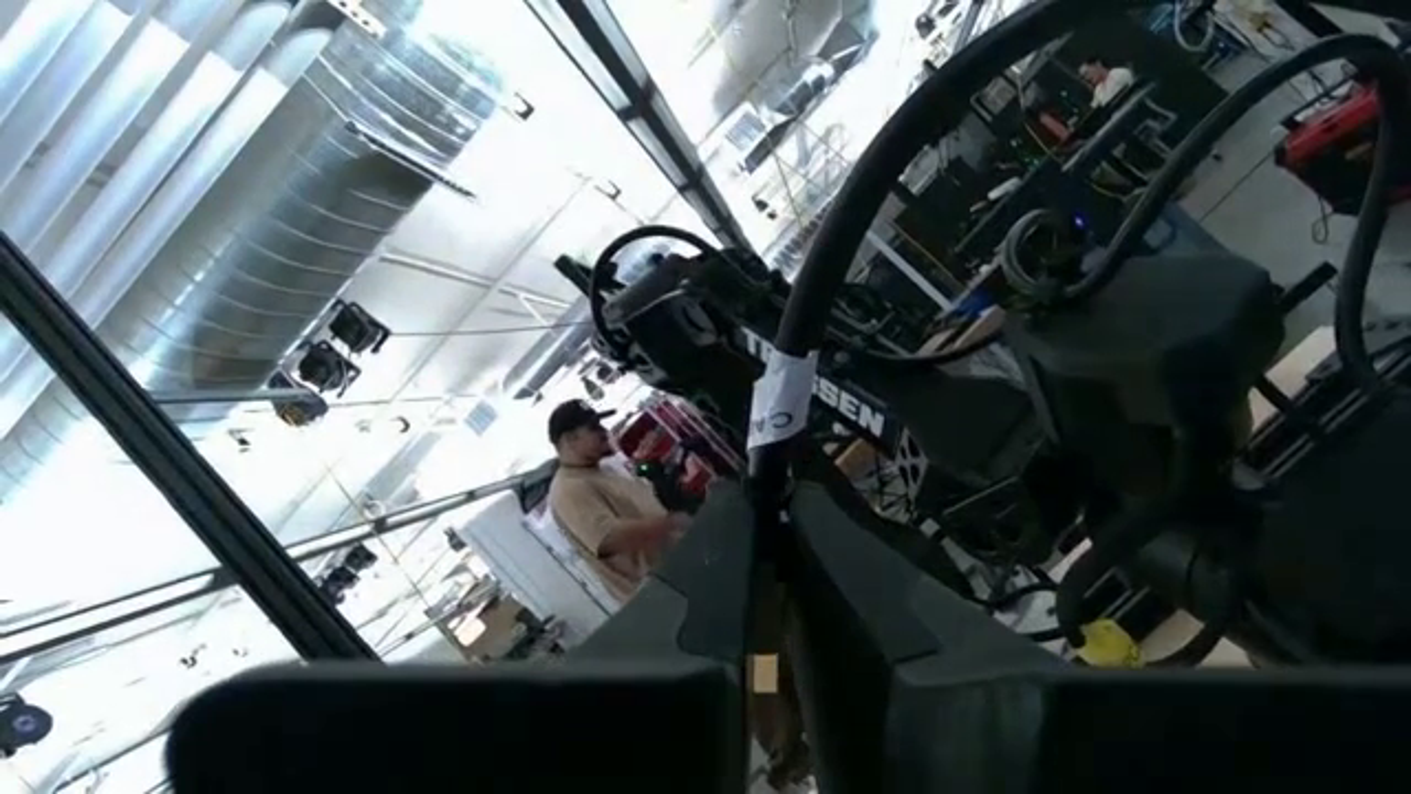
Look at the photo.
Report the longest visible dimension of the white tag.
12 mm
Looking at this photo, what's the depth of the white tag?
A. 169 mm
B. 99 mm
B
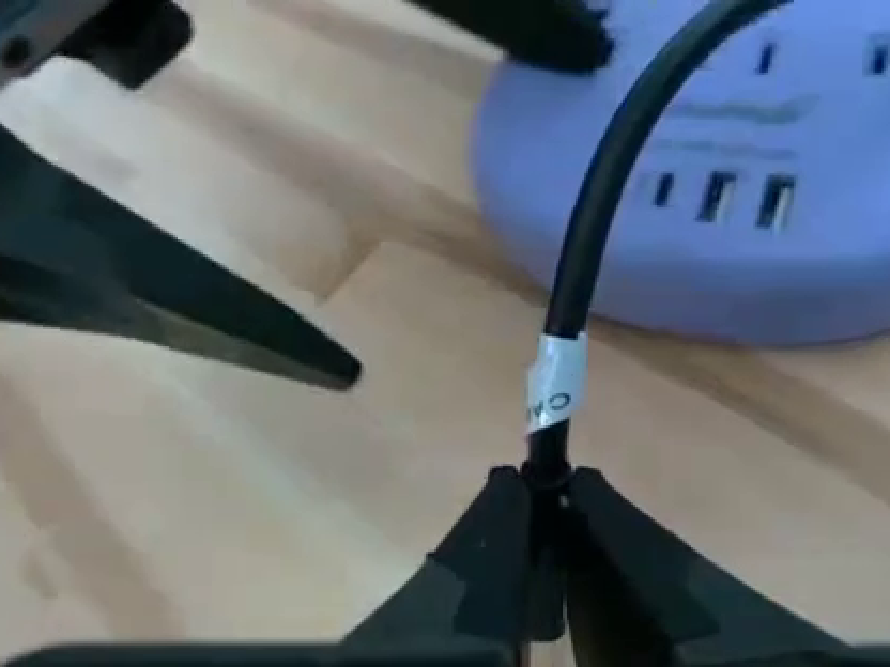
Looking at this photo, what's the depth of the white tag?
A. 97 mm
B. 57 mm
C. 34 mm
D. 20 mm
A
